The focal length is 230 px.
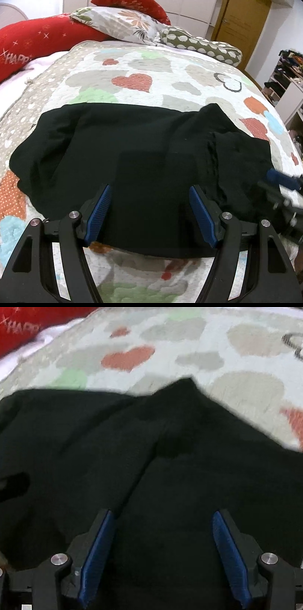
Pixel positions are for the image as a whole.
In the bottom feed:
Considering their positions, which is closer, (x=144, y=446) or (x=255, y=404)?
(x=144, y=446)

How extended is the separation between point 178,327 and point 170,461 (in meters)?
0.335

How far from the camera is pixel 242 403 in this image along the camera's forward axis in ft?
0.732

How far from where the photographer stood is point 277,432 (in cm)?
19.0

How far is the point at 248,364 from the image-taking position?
0.272 m

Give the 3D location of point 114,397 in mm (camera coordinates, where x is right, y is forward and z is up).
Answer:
(-39, 235, 64)

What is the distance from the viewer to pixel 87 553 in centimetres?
8.2

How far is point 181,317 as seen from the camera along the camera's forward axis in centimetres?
40.9

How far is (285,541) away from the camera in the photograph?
0.120 metres

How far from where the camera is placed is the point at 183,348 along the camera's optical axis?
33.0 centimetres

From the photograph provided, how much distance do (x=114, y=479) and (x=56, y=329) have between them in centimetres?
62.0

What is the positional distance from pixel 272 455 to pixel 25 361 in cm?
50.0

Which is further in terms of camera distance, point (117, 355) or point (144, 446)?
point (117, 355)

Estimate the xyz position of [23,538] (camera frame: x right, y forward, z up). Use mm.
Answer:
(-102, 153, -64)

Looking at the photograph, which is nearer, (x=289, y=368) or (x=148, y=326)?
(x=289, y=368)

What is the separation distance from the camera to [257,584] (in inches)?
2.55

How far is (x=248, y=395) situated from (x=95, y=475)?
0.180 metres
